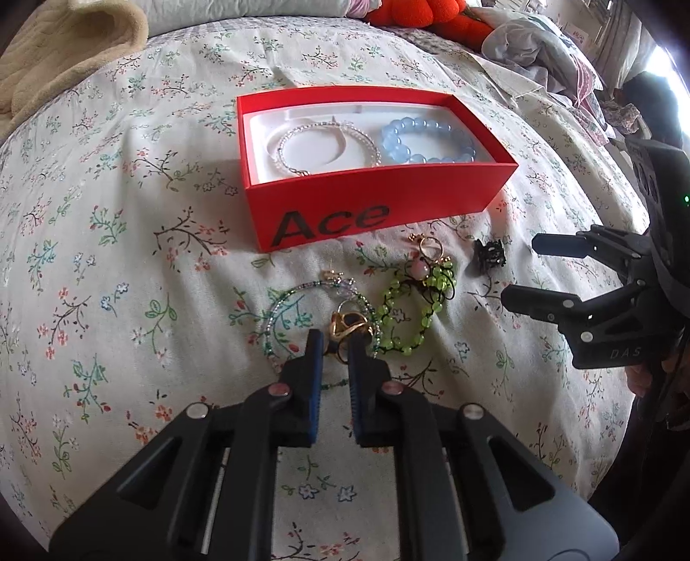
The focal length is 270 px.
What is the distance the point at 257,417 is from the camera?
0.212 ft

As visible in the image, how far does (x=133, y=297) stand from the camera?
125mm

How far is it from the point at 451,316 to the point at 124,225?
225 mm

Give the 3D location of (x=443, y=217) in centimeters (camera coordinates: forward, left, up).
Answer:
(18.1, -8.1, 4.1)

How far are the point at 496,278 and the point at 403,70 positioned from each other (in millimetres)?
380

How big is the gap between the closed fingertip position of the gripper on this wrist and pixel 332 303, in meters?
0.024

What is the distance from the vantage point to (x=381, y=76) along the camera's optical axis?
0.320 m

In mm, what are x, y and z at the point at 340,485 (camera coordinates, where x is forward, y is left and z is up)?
(98, -3, -103)

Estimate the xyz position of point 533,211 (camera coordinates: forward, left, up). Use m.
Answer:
(0.211, -0.206, 0.063)

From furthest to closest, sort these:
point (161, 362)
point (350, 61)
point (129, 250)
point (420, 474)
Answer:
point (350, 61), point (129, 250), point (161, 362), point (420, 474)

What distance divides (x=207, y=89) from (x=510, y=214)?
0.371m

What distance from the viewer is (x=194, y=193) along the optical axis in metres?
0.162

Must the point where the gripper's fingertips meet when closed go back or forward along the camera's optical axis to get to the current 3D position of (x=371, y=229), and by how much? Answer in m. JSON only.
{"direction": "forward", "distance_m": 0.036}

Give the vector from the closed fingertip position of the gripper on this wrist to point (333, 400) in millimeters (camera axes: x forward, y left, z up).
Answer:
(-9, 0, -29)

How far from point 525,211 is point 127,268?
0.333 meters

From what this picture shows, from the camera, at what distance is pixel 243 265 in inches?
5.64

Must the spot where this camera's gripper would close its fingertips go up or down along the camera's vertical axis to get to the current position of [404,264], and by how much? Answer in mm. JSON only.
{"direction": "up", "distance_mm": 39}

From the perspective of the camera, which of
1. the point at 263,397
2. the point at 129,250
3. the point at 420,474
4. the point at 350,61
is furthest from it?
the point at 350,61

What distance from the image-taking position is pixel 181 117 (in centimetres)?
21.2

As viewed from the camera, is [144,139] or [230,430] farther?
[144,139]

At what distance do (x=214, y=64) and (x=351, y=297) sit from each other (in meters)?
0.362

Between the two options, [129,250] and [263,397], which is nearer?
[263,397]

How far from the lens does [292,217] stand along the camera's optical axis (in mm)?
132

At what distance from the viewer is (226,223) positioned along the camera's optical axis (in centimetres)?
15.8

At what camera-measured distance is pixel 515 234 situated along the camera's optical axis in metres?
0.182

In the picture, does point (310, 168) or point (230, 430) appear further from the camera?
point (310, 168)

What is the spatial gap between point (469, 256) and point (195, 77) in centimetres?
39.0
